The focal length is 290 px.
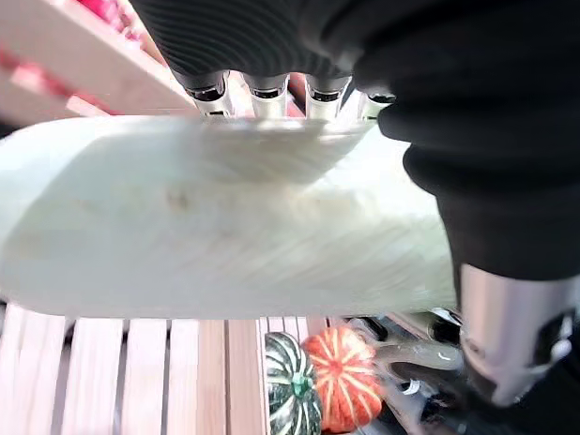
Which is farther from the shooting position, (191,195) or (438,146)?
(191,195)

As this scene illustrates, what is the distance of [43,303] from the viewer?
0.111 meters

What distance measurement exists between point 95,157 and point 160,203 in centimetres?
2.9

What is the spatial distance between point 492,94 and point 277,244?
7.7 centimetres

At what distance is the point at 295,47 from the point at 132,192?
68 millimetres

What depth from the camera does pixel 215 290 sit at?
110 millimetres

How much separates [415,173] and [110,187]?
3.71 inches

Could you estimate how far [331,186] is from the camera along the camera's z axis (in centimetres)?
10.7

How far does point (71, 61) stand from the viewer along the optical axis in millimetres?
295

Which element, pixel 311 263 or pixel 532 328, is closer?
pixel 532 328

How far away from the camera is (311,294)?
113 millimetres

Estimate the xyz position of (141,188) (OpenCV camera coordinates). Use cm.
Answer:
(-4.9, -0.9, 10.0)

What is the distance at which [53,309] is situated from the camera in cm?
11.5

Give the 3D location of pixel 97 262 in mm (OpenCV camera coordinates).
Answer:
(-67, 16, 103)

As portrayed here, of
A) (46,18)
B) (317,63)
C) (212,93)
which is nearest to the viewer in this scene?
(317,63)

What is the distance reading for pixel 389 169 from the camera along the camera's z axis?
109 mm

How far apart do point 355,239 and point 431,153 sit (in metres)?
0.050

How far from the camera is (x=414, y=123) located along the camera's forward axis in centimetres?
6.3

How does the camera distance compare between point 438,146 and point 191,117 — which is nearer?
point 438,146

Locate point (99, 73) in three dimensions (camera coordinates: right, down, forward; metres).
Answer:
(-0.192, -0.145, 0.311)

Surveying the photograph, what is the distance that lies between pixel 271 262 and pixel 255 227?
15mm

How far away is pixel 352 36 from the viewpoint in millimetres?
57

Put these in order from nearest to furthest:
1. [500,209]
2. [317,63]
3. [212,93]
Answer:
1. [500,209]
2. [317,63]
3. [212,93]
